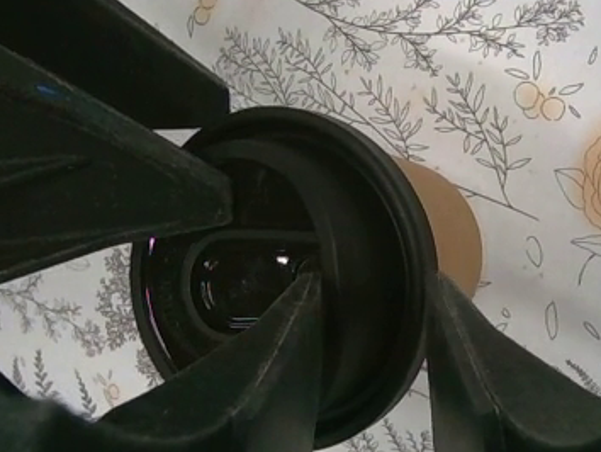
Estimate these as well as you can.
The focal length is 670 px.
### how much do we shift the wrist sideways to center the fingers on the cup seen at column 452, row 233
2.6 centimeters to the right.

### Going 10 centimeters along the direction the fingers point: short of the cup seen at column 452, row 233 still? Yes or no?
No.

